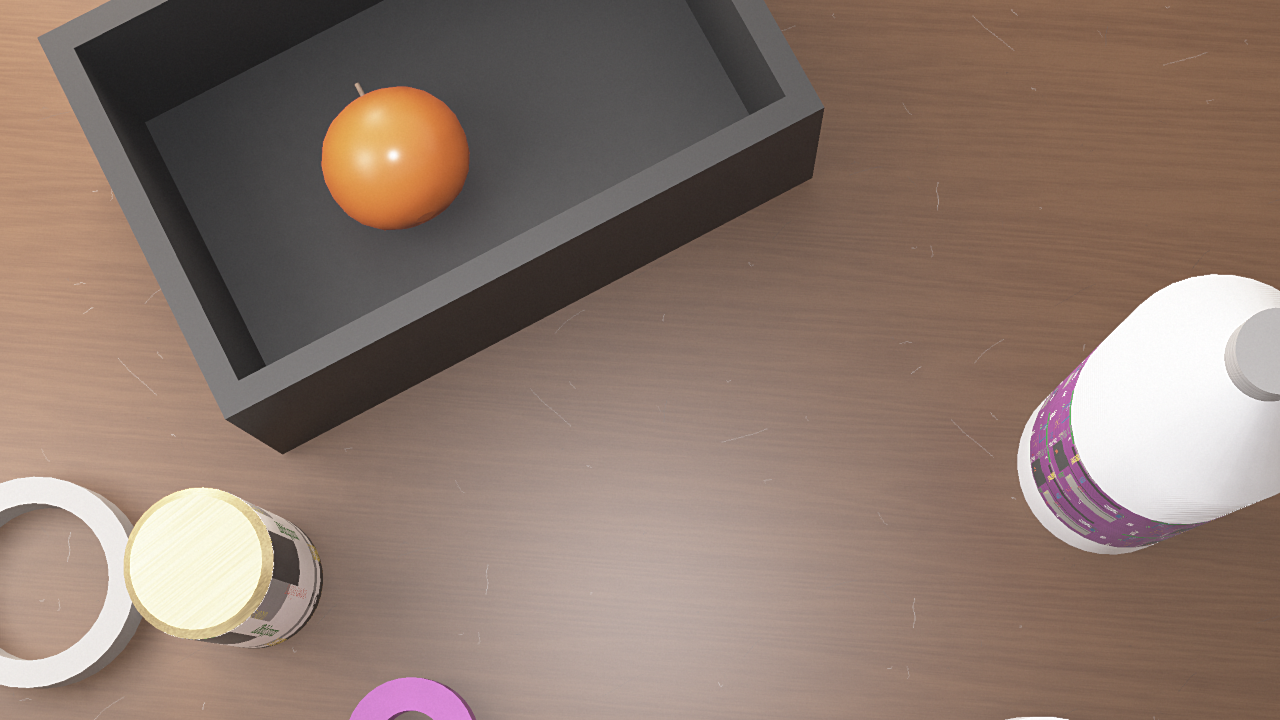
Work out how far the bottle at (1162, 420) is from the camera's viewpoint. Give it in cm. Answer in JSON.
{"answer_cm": 74}
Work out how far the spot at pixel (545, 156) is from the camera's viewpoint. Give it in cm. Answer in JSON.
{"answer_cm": 103}
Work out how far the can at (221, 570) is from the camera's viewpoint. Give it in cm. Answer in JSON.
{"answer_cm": 88}
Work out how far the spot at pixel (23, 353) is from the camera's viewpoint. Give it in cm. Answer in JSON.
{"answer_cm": 103}
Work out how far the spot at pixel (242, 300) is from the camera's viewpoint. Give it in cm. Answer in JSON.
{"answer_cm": 102}
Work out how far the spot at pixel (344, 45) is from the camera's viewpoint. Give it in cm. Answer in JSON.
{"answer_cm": 105}
